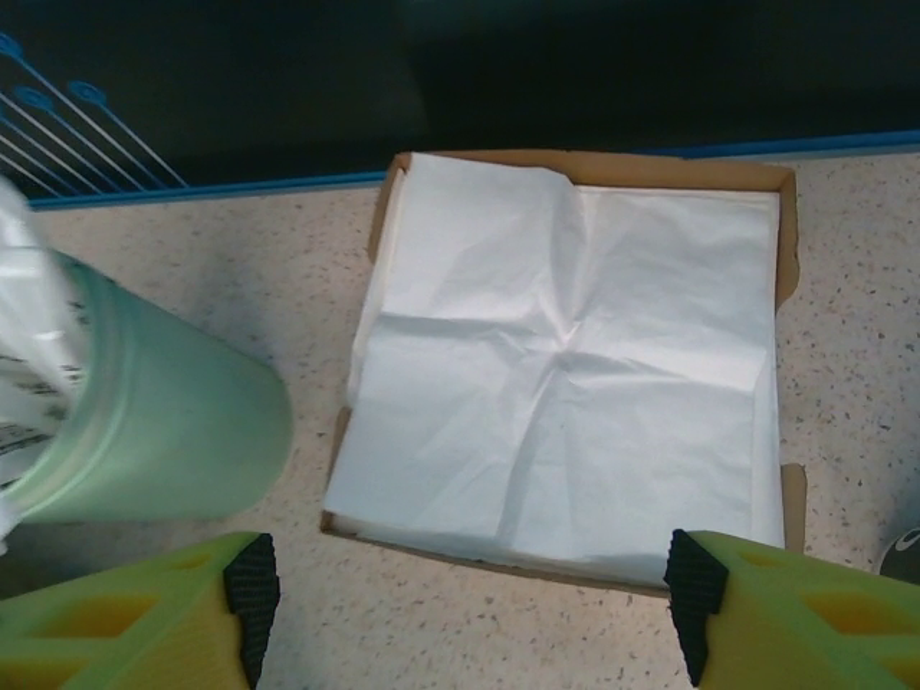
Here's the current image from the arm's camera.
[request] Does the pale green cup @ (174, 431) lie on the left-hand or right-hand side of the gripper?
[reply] Left
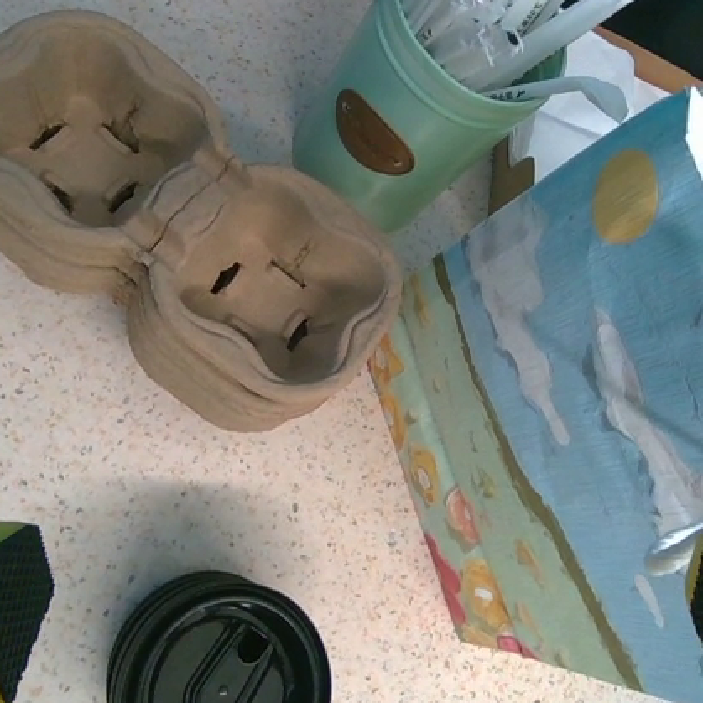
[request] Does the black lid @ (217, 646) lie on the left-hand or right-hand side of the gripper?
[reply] Left
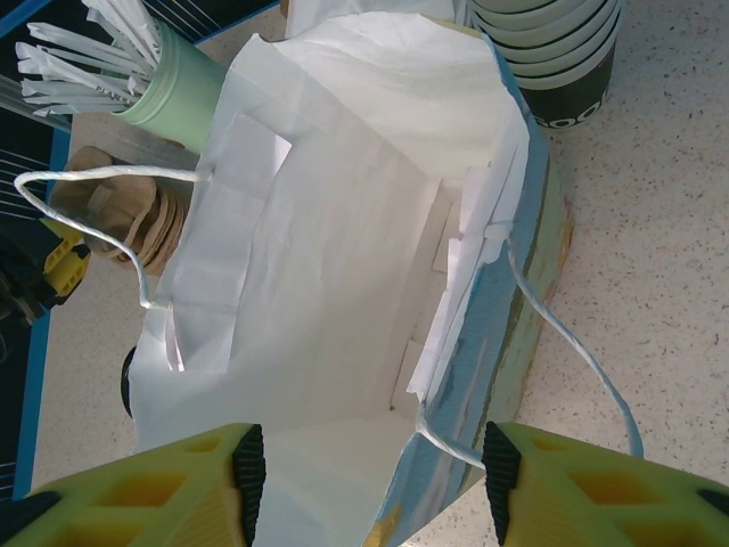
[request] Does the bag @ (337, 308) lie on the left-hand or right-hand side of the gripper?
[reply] Left
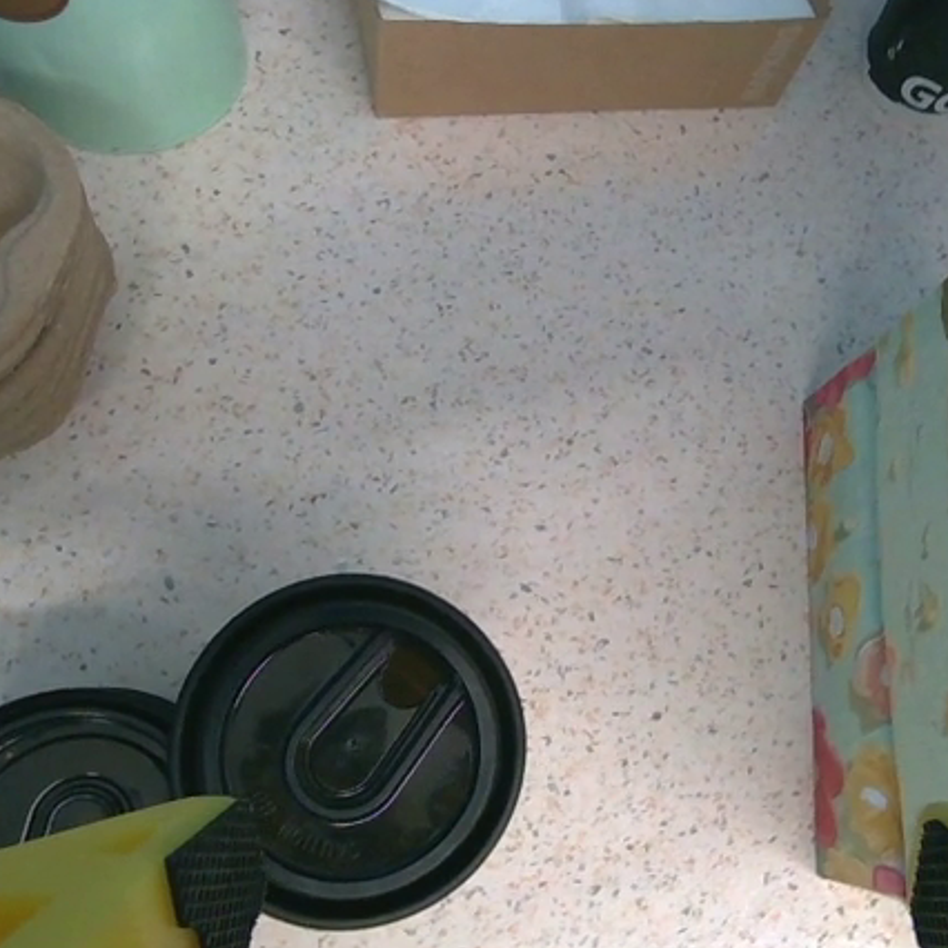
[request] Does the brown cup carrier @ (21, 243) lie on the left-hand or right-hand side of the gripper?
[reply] Left
